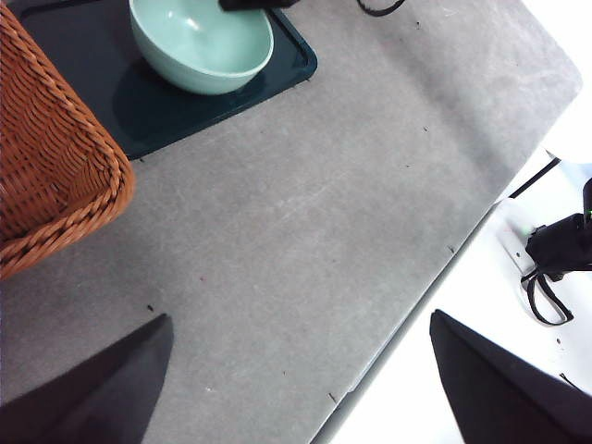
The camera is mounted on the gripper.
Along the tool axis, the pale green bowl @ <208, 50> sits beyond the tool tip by 0.332m.
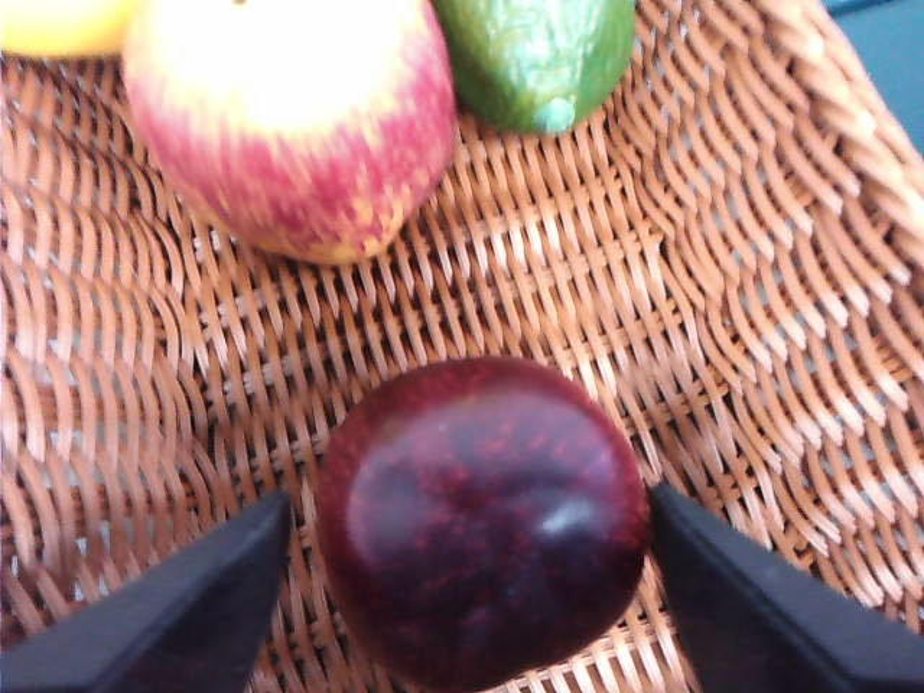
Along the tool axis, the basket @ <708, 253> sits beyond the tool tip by 0.062m.
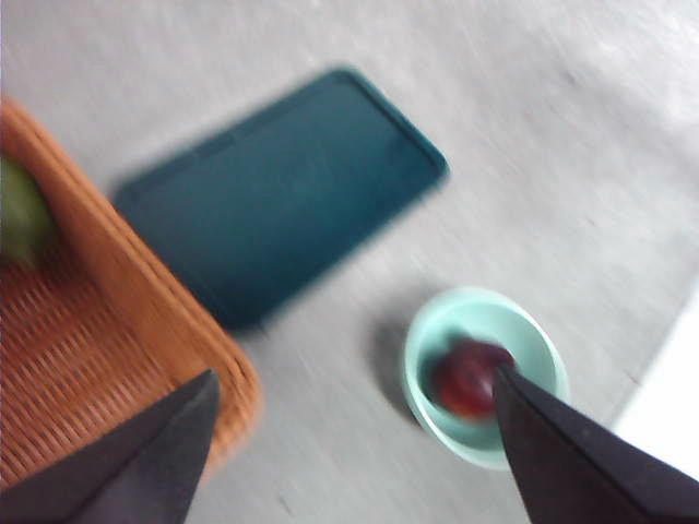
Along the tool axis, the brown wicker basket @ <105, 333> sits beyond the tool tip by 0.195m.
